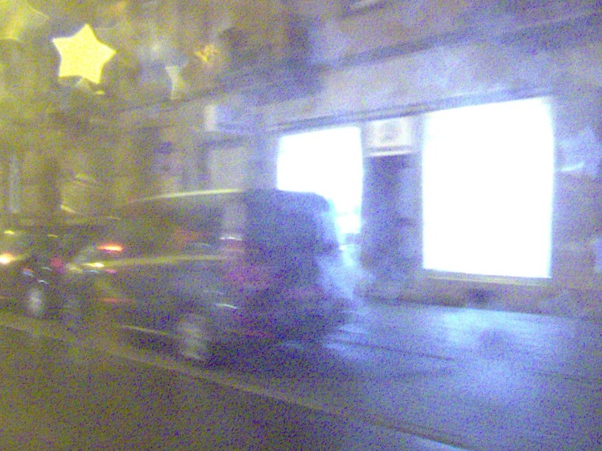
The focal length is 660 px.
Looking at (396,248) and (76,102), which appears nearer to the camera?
(396,248)

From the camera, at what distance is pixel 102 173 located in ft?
63.8

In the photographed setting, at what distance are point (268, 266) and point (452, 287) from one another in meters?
4.46

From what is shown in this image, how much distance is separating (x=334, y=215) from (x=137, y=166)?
9021 mm

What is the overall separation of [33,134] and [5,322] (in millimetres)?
13225

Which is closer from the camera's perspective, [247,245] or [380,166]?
[247,245]

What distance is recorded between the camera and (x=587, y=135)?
331 inches

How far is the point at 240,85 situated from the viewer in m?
13.3

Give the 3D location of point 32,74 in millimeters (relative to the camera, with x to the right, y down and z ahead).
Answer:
(-8670, -4836, 22718)

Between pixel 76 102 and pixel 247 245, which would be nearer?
pixel 247 245

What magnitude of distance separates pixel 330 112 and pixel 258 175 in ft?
8.48

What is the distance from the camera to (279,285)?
673 cm

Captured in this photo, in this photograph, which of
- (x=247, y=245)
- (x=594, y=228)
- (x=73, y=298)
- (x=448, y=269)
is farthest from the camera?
(x=448, y=269)

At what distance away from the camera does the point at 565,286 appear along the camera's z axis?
8664 mm

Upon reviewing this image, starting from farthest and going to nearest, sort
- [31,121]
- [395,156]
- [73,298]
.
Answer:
[31,121] > [395,156] > [73,298]

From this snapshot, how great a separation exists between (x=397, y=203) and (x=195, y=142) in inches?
220

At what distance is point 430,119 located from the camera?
34.2ft

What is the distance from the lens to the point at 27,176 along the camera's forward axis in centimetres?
2298

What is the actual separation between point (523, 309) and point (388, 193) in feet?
11.3

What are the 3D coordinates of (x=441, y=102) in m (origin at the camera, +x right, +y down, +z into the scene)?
(2.23, -1.90, 10.17)

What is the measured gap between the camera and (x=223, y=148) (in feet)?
49.7

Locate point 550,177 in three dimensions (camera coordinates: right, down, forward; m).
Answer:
(3.80, -0.71, 9.65)

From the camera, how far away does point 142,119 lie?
56.3 ft
